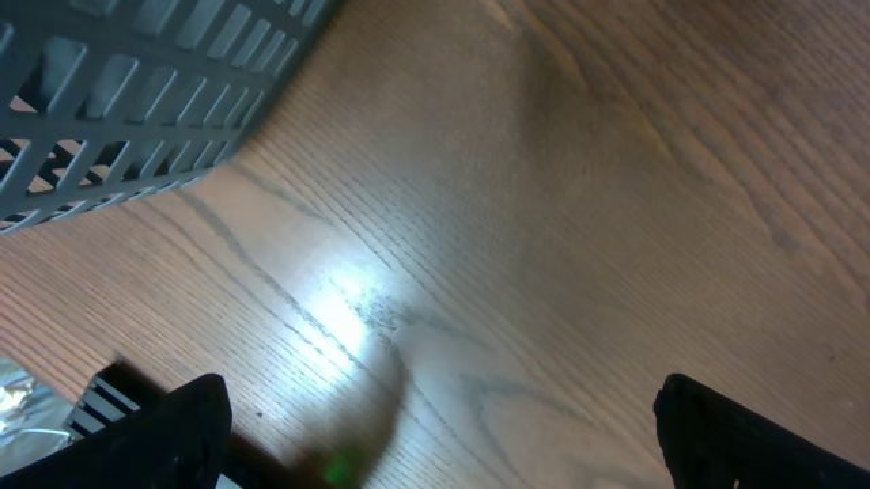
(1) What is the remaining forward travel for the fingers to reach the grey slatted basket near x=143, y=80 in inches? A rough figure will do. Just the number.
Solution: 4
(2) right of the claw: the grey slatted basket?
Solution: no
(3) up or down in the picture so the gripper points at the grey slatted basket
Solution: up
